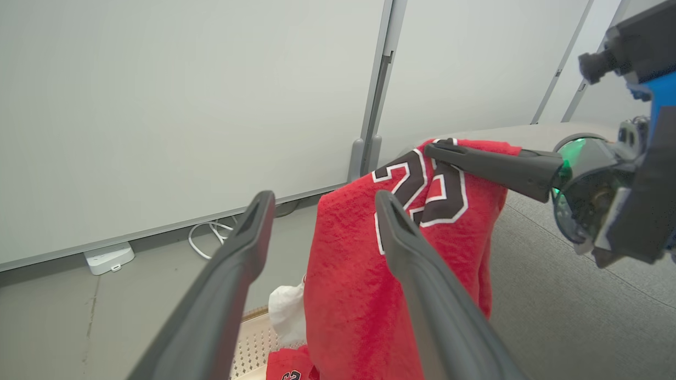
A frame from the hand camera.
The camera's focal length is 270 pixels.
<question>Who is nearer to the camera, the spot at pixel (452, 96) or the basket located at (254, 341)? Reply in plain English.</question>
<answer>In this photo, of the spot at pixel (452, 96) and the basket located at (254, 341), the one closer to the camera is the basket located at (254, 341).</answer>
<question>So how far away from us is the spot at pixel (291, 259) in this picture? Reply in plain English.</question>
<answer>In camera coordinates, the spot at pixel (291, 259) has a depth of 0.724 meters.</answer>
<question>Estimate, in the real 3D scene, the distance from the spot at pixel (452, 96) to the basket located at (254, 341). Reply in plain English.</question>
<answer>The vector from the spot at pixel (452, 96) to the basket located at (254, 341) has a length of 0.974 meters.</answer>
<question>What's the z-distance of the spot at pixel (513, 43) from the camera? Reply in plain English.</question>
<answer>Along the camera's viewing axis, the spot at pixel (513, 43) is 0.980 meters out.</answer>
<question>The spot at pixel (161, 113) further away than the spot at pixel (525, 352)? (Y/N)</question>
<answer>Y</answer>
